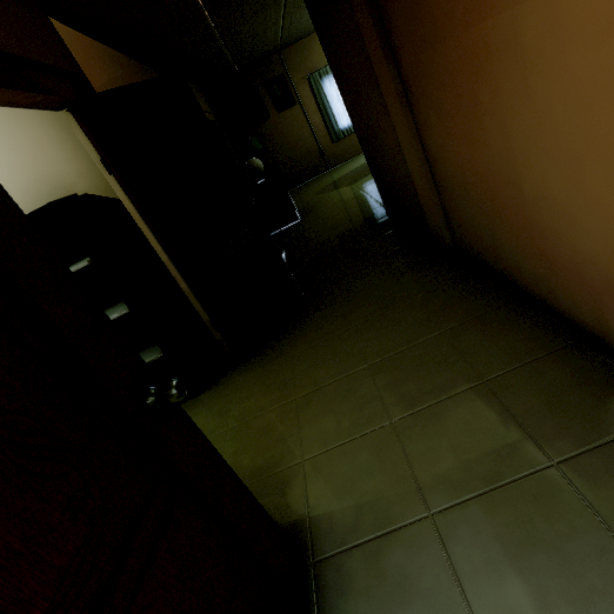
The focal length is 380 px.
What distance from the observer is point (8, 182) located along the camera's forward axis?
8.41 ft

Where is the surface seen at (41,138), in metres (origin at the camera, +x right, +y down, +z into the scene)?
(-1.75, -1.12, 2.46)

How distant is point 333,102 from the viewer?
8.65 meters

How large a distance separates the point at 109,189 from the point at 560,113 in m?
2.65

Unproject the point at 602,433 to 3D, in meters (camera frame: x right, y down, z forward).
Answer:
(1.12, 0.47, 1.43)

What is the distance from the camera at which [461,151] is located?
2.08 m

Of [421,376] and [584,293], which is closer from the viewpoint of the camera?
[584,293]

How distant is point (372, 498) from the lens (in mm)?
1646

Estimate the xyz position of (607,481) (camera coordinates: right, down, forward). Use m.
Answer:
(1.03, 0.59, 1.30)

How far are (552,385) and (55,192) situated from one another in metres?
3.21

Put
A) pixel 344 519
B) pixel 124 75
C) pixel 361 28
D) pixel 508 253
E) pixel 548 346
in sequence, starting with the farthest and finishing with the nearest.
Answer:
pixel 124 75, pixel 361 28, pixel 508 253, pixel 548 346, pixel 344 519

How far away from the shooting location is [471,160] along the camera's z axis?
2.03 m

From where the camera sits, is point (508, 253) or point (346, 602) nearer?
point (346, 602)

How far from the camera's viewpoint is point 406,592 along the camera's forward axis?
1314 mm

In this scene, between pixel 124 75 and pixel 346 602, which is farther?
pixel 124 75

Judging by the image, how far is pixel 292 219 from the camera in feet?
20.9

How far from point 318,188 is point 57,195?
19.5 feet

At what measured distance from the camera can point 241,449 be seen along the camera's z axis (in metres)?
2.27

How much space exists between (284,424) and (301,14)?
6.70 metres

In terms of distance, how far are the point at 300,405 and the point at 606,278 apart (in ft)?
5.49

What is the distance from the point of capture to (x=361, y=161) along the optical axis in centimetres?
833

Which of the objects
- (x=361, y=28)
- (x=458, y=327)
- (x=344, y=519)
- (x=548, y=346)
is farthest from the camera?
(x=361, y=28)

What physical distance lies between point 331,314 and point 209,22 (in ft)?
12.7
